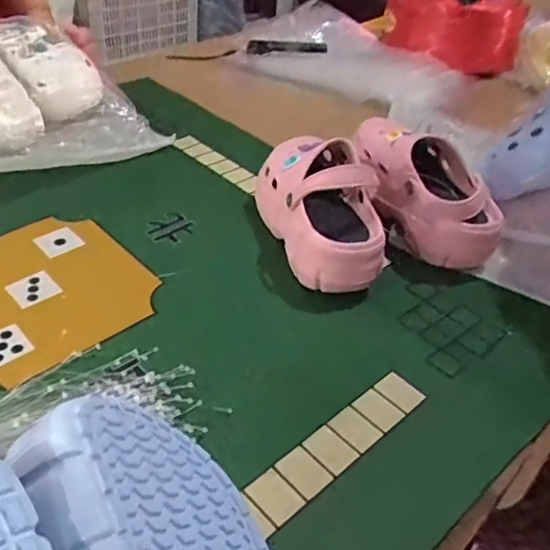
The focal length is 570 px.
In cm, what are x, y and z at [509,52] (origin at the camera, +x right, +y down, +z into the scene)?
(45.4, -43.0, 111.1)

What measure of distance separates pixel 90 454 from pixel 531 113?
69.9 centimetres

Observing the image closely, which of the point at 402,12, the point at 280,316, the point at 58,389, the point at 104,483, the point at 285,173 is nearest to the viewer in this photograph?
the point at 104,483

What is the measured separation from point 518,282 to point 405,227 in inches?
6.11

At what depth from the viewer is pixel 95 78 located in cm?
85.4

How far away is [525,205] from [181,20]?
2379 mm

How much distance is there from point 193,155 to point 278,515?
57.7 centimetres

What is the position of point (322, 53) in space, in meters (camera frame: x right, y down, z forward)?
(0.094, -0.435, 1.129)

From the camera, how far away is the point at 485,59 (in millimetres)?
1028

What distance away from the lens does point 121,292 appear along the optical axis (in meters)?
0.593

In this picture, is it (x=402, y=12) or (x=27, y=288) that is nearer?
(x=27, y=288)

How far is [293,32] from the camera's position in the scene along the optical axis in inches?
44.96

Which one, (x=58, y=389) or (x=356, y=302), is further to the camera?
(x=356, y=302)

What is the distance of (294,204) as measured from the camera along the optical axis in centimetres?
61.5

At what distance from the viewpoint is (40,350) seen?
20.96 inches

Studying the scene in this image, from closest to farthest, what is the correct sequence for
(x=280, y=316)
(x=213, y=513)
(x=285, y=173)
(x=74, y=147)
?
(x=213, y=513) < (x=280, y=316) < (x=285, y=173) < (x=74, y=147)

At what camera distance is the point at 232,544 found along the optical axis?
26.9cm

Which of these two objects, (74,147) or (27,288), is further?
(74,147)

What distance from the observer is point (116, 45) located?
2491mm

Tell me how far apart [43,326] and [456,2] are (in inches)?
36.36

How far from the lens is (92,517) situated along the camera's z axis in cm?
21.3

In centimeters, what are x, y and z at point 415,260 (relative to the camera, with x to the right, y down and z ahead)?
(17.2, -1.8, 70.2)
